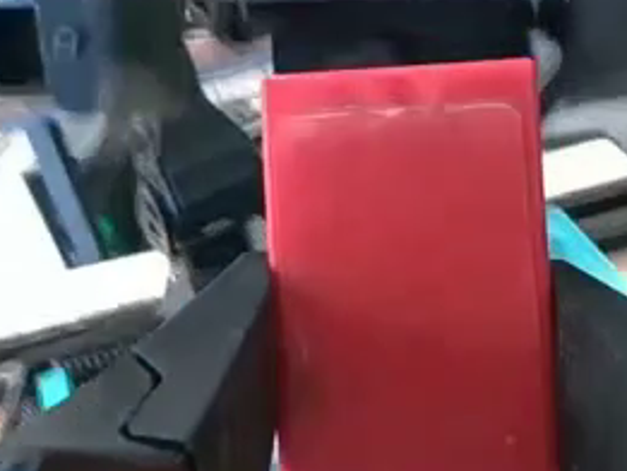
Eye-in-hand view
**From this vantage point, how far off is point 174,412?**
About 6.7 cm

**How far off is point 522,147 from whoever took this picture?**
About 9.3 cm

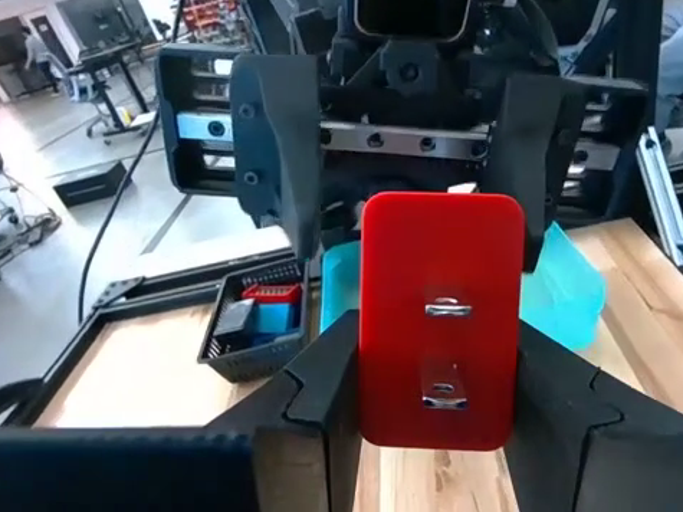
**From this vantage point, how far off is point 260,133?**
About 16.7 cm

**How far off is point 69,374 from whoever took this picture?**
About 61.2 cm

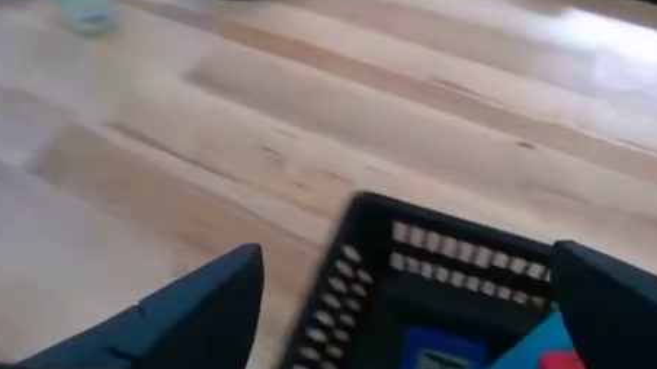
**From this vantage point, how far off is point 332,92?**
About 28.6 cm

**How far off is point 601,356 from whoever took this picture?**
About 8.4 cm

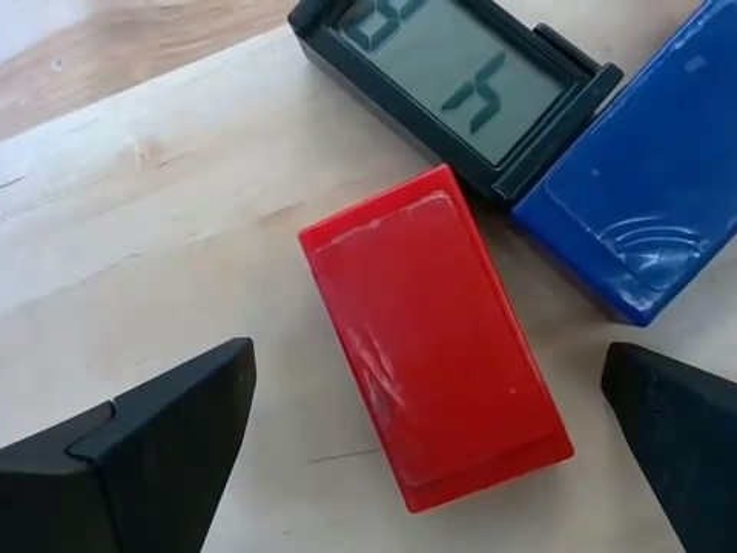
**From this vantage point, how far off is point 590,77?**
About 9.4 cm

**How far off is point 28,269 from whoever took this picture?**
About 12.7 cm

